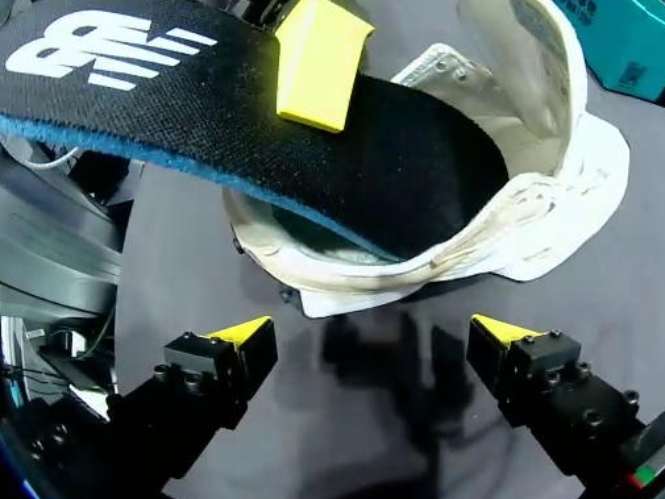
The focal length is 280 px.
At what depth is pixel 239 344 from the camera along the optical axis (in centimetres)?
8.7

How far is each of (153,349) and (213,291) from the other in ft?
0.331

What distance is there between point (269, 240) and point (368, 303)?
0.093 metres

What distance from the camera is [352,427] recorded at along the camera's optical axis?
6.55 inches

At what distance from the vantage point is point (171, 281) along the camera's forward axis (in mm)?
235

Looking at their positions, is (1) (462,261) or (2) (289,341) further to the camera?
(2) (289,341)

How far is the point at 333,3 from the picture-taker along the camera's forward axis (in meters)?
0.057

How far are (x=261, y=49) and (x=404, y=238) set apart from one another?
0.071m

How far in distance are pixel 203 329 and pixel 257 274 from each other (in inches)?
2.80

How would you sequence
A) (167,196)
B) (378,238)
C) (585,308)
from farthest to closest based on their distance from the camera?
(167,196) > (585,308) > (378,238)

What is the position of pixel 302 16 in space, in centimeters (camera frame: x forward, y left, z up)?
(5.8, 1.1, 6.4)

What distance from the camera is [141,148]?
0.146 feet

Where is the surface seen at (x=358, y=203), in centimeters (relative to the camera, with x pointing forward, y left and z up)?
(7.5, -0.7, 1.3)

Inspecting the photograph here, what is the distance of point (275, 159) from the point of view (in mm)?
63

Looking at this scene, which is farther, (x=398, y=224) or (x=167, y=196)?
(x=167, y=196)

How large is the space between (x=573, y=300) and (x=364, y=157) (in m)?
0.194

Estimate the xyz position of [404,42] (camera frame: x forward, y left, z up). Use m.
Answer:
(0.257, -0.079, 0.246)

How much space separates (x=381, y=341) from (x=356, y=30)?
173 mm

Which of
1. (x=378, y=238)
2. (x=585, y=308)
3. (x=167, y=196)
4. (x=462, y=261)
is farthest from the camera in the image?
(x=167, y=196)

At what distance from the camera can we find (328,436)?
168mm

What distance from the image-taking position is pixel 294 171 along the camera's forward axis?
0.215 ft

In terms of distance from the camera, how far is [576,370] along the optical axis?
0.186ft

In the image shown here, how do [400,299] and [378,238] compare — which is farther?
[400,299]
